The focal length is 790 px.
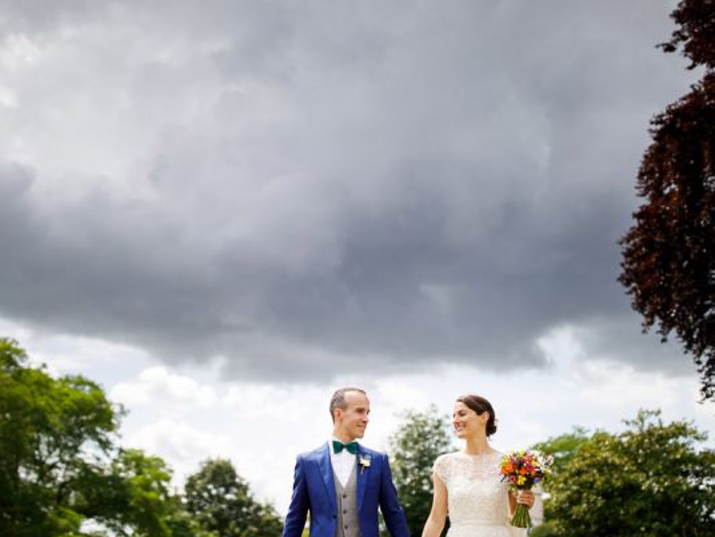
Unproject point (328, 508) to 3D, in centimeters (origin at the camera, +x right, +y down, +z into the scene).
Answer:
(-18, 152, 498)

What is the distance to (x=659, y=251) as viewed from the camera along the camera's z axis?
16.2 metres

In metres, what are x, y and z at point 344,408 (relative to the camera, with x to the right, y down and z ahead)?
(-0.08, 0.90, 5.10)

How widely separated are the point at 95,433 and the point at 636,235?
27868 millimetres

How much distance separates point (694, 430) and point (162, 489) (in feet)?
81.6

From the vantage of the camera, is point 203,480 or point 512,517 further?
point 203,480

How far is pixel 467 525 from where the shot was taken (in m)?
6.08

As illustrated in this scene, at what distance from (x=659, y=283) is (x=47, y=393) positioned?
26.5 m

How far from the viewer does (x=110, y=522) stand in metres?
35.5

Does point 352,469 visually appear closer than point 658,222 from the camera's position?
Yes

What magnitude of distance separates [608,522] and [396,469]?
23246mm

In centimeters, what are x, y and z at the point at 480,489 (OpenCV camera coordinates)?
(93, 167, 604)

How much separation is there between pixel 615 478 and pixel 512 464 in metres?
26.5

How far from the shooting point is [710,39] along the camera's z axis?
54.5 ft

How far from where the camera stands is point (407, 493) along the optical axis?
159 feet

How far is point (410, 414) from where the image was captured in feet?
175

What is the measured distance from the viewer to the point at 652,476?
94.5ft

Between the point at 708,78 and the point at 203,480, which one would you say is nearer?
the point at 708,78

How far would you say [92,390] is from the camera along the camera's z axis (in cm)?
3869

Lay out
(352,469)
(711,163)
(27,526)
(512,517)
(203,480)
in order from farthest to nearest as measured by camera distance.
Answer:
(203,480), (27,526), (711,163), (512,517), (352,469)

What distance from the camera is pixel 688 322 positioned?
16.2 meters

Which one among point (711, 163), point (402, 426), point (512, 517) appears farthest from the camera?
point (402, 426)

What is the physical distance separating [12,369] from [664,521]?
27.0 m
